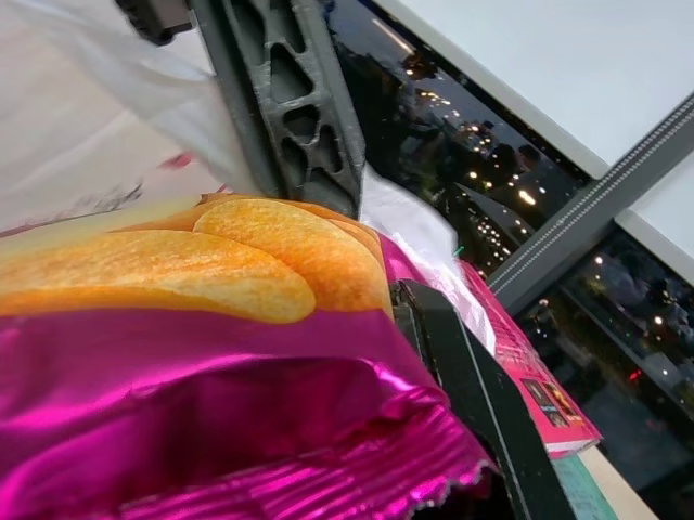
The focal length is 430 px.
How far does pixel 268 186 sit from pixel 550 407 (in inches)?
14.53

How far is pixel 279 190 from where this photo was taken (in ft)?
0.317

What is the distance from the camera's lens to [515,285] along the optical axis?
799 millimetres

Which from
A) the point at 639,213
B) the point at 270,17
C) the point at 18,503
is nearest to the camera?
the point at 18,503

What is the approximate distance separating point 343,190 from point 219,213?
38 mm

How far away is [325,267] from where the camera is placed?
0.207ft

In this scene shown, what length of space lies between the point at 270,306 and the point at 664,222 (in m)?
0.897

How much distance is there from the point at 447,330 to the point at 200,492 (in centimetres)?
4.3

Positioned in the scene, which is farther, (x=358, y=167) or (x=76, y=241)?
(x=358, y=167)

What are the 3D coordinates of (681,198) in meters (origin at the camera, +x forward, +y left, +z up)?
(0.723, -0.582, 0.105)

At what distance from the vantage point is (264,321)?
0.181 ft

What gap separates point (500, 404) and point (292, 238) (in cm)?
4.0

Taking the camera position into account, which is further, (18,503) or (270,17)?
(270,17)

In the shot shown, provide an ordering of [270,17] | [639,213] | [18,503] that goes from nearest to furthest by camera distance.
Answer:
[18,503]
[270,17]
[639,213]

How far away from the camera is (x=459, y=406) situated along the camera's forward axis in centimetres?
6.2

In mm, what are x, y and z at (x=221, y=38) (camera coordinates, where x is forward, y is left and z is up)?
(88, 25, 46)

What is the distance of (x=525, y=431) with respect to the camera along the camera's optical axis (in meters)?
0.061

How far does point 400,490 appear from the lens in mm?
50

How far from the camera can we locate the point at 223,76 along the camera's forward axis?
9.0cm

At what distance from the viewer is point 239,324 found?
54mm

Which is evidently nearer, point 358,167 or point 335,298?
point 335,298

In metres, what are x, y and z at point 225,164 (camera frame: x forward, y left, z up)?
(0.108, 0.029, 0.024)

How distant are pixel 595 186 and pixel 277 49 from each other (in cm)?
86.7
